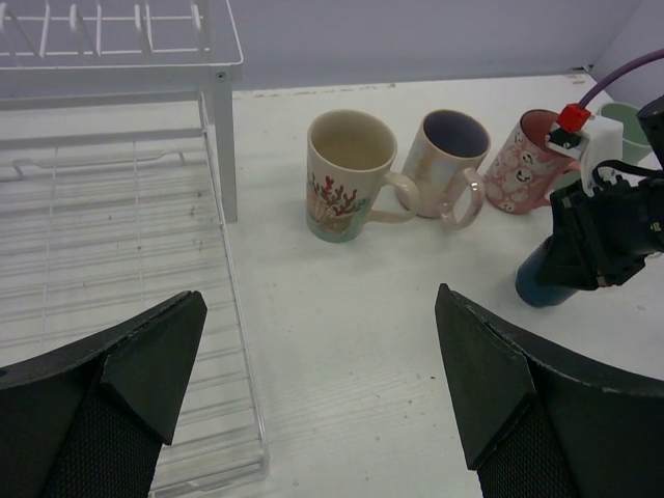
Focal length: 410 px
The fingertips would come level with the cream mug near x=351, y=145 after a forward move of 30.8 cm.
Straight-line range from the fingertips to the rack near x=118, y=201: 43.9 cm.
The side offset from the fingertips to the cream mug near x=351, y=145 works out to 2.4 cm right.
